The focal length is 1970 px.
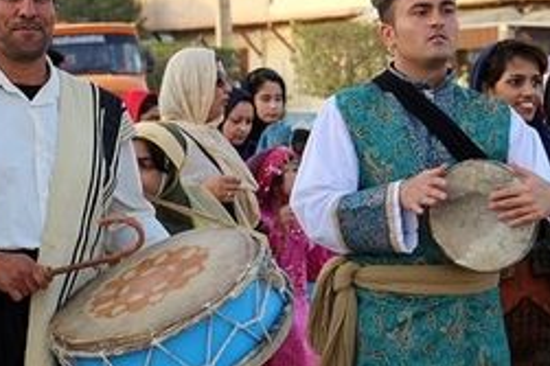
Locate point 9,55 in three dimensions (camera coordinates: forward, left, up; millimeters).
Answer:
(4328, 584, 280)

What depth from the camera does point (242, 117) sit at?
9.03 metres

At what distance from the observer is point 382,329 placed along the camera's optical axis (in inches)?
195

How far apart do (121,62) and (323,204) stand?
22.9 metres

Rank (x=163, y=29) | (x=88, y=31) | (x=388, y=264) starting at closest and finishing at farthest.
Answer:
(x=388, y=264)
(x=88, y=31)
(x=163, y=29)

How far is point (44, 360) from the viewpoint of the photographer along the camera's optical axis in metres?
4.19

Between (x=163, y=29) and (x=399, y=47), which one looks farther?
(x=163, y=29)

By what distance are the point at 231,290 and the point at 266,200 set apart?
3708mm

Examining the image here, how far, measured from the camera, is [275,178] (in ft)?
25.7

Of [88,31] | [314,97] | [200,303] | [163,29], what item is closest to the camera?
[200,303]

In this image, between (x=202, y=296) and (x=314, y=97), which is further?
(x=314, y=97)

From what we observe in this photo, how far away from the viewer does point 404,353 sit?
16.2 feet

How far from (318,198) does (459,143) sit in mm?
381

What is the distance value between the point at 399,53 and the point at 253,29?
46.4 metres

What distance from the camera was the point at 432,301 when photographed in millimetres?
4964

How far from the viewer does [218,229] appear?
4455 millimetres

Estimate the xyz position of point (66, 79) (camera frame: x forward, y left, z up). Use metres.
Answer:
(4.46, 0.47, 0.23)

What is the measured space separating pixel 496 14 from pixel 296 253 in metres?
34.6

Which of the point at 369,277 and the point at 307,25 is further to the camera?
the point at 307,25

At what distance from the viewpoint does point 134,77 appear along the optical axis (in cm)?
2746

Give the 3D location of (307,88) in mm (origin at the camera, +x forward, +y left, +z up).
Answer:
(45563, -757, 2175)

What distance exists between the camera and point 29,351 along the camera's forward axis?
421 cm

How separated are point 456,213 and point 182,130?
1.79m
